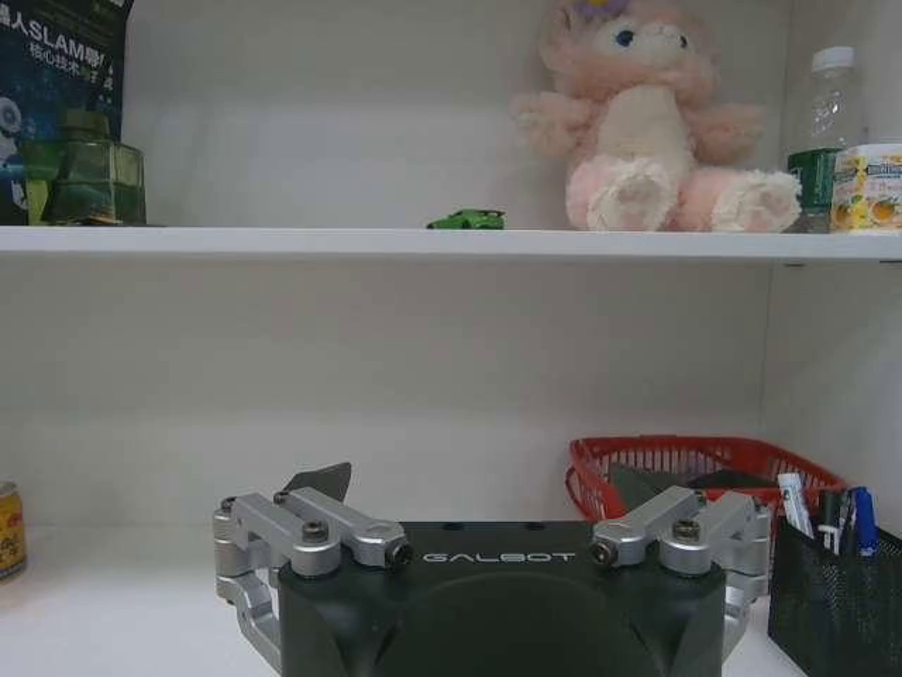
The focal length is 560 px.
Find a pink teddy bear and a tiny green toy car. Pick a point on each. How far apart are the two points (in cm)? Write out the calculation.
Pink teddy bear: at (651, 119), depth: about 53.5 cm
Tiny green toy car: at (465, 217), depth: about 48.9 cm
Difference in the image plane: about 21.0 cm
Depth difference = 53.5 - 48.9 = 4.6 cm
Total distance = sqrt(difference in the image plane^2 + depth difference^2) = sqrt(21.0^2 + 4.6^2) = 21.5 cm
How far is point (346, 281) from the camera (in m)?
0.664
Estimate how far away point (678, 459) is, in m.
0.686
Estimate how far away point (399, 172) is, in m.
0.651
